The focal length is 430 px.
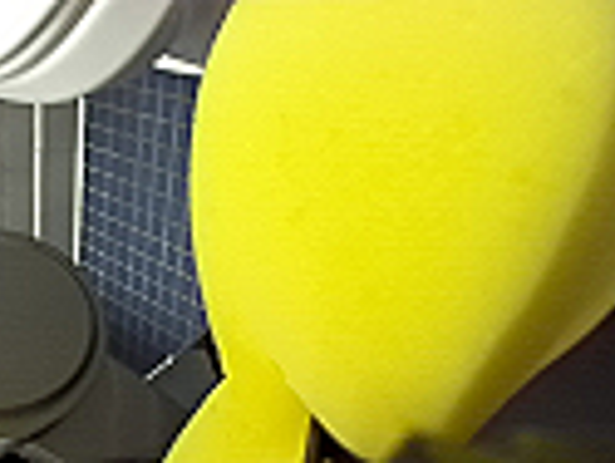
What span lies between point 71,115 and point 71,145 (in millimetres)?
65

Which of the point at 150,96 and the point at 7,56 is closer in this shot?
the point at 7,56

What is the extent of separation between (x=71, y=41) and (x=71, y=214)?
0.705 m

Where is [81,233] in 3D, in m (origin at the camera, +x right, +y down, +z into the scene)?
(-0.552, 0.006, 1.016)

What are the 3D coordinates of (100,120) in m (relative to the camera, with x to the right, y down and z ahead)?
(-0.457, -0.245, 0.926)

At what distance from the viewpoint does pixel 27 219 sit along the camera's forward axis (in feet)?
2.957

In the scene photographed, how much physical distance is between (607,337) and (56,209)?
3.334ft

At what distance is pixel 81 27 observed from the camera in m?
0.369

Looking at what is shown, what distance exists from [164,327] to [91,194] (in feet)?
1.175

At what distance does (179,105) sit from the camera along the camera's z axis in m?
0.809

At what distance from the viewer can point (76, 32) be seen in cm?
37.1

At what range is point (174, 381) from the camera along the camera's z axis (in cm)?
58.5

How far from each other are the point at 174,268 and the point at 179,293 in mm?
53

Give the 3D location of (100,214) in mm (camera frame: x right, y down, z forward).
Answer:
(-481, -40, 974)

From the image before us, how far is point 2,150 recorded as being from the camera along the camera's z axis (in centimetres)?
84.5

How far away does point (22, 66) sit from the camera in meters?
0.387

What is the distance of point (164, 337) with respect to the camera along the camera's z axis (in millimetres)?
936

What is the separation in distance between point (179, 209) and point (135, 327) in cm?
32.6

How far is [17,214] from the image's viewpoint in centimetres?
88.4
